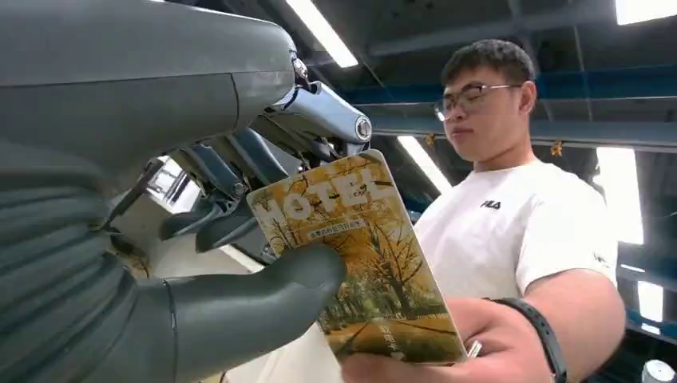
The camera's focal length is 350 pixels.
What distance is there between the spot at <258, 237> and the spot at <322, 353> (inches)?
7.8
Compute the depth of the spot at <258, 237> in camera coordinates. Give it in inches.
21.3
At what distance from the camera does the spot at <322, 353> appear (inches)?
17.4
